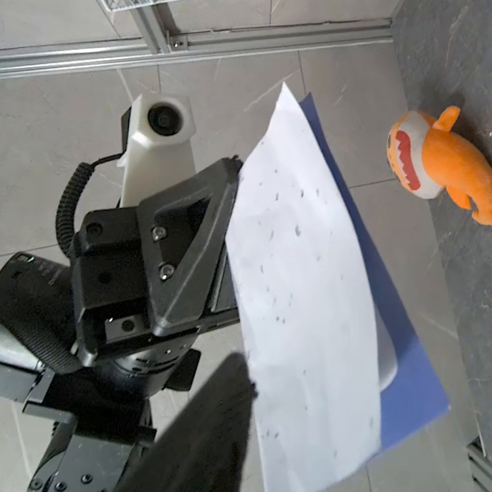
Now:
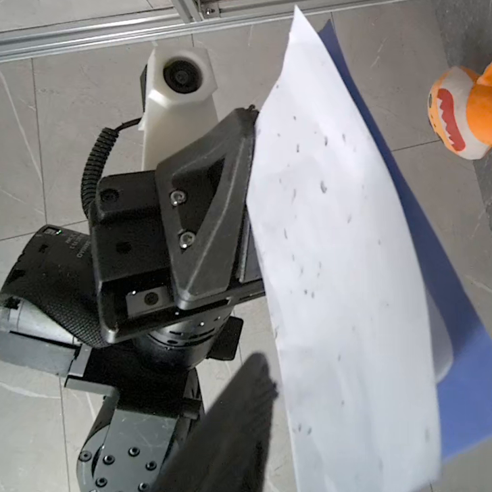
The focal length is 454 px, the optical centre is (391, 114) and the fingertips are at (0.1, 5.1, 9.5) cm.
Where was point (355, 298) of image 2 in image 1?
[320, 323]
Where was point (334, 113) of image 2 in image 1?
[310, 171]
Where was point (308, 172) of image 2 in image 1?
[285, 218]
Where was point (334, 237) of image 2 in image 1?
[305, 273]
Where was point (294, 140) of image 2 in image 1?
[274, 189]
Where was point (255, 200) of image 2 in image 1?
[234, 238]
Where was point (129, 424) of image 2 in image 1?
[85, 451]
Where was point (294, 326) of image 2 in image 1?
[265, 348]
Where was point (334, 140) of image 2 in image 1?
[309, 193]
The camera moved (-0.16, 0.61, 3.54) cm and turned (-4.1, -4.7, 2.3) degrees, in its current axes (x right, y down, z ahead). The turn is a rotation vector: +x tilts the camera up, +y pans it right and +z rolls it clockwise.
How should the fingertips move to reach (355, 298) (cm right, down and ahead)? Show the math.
Match in image 1: (320, 323)
Lens distortion: small, but non-square pixels can throw off triangulation
Depth by eye: about 11.9 cm
Right of the camera: about -0.9 cm
Down from the camera: about 4.5 cm
From the fingertips = (right, down, depth) - fingertips = (-0.9, 4.5, 11.9) - (0.1, 5.1, 9.5) = (-1.0, -0.6, 2.4) cm
Between the fingers? no
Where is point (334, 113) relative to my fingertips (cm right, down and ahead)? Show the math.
Match in image 1: (310, 171)
Lens distortion: small, but non-square pixels can throw off triangulation
Depth by eye: about 13.4 cm
Right of the camera = (x - centre x) * depth / focal length = (334 - 391) * 13.4 / 454 = -1.7 cm
Down from the camera = (y - centre y) * depth / focal length = (113 - 114) * 13.4 / 454 = 0.0 cm
From the fingertips = (right, down, depth) - fingertips = (-1.7, 0.0, 13.4) - (0.1, 5.1, 9.5) = (-1.8, -5.1, 3.9) cm
Between the fingers? no
